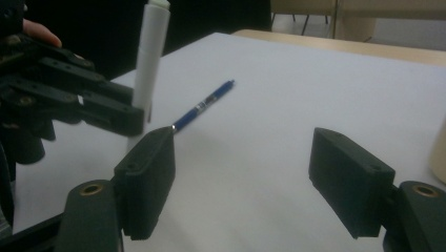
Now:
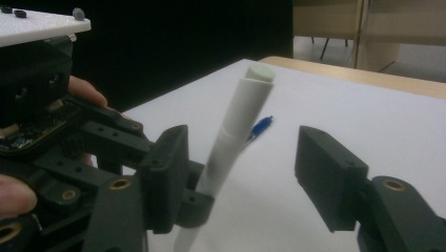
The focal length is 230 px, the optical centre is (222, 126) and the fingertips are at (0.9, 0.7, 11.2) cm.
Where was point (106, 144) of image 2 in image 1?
[60, 75]
